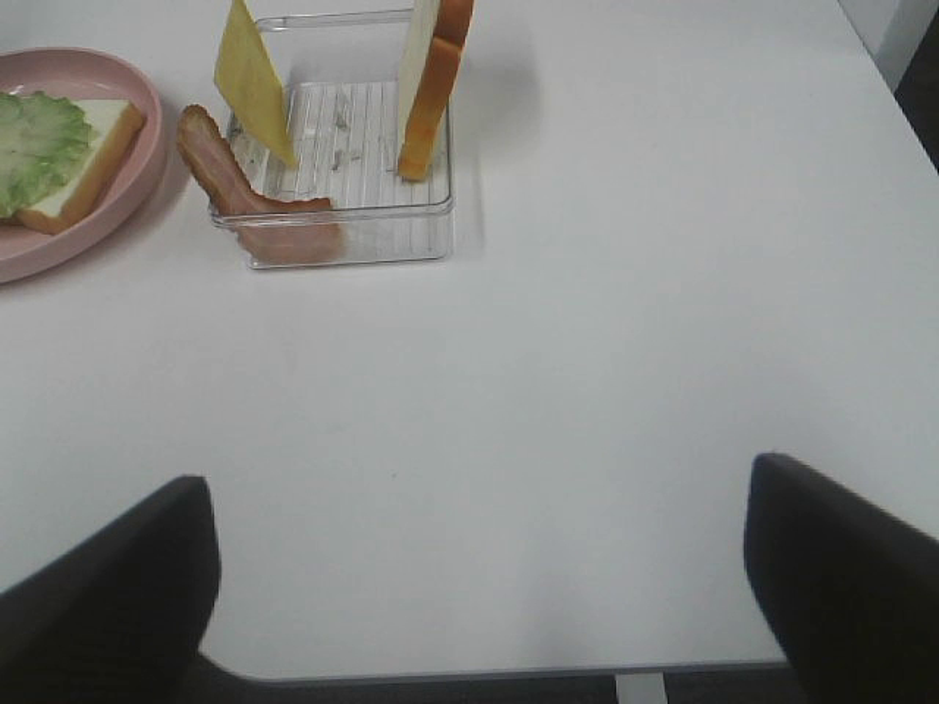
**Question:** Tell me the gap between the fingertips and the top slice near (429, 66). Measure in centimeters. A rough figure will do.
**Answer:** 33

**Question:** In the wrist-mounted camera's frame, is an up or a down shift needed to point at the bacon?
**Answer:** up

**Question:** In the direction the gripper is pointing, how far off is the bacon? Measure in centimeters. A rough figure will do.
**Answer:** 30

